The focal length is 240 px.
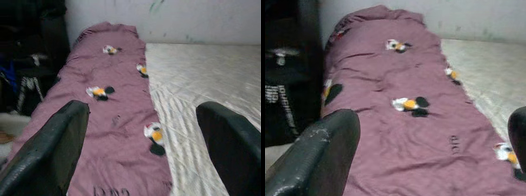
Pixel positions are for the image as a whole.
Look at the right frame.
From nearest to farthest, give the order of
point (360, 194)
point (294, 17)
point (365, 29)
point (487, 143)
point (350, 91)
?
point (360, 194)
point (487, 143)
point (350, 91)
point (294, 17)
point (365, 29)

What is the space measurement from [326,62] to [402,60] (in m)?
0.372

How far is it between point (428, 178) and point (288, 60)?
0.827m

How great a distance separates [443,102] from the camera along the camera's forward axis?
2.668 ft

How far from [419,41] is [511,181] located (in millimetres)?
842

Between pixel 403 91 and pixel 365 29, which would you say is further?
pixel 365 29

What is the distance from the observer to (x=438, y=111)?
0.766 metres

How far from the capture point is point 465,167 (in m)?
0.572

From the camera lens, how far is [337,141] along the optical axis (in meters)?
0.078

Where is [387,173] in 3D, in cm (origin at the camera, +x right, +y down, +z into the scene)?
(-1.7, 17.1, 54.3)

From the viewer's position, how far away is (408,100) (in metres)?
0.802

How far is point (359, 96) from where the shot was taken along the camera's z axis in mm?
805

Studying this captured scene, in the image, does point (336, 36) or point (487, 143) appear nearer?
point (487, 143)

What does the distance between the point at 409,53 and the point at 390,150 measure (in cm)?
61.7

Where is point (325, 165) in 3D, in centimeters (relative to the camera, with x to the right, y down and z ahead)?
(-2.0, 1.9, 6.9)

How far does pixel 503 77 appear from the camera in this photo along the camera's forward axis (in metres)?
1.072

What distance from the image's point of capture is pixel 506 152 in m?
0.617
